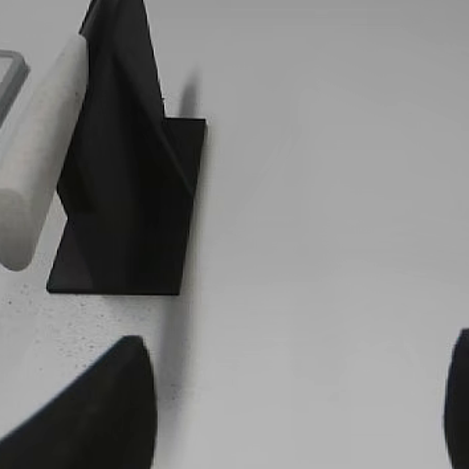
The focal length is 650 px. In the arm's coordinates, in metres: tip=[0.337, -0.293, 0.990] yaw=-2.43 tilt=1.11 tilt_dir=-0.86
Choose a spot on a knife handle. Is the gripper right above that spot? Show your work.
Knife handle: at (24, 180)
Spot straight below the gripper: below the picture
Gap right in the picture: about -0.103 m
Gap up in the picture: about 0.122 m
Picture right, in the arm's axes = (cos(yaw), sin(yaw)) = (cos(-2.43), sin(-2.43)) = (-0.757, -0.653)
Picture up, in the arm's axes = (-sin(yaw), cos(yaw)) = (0.653, -0.757)
Move = gap right * picture right + gap up * picture up = -0.103 * (-0.757, -0.653) + 0.122 * (0.653, -0.757) = (0.158, -0.025) m
Target = tip + move = (0.337, -0.293) + (0.158, -0.025) = (0.495, -0.318) m
Distance to move = sqrt(0.158^2 + (-0.025)^2) = 0.160 m
Lined up (within 0.02 m)? 0.160 >= 0.02, so no
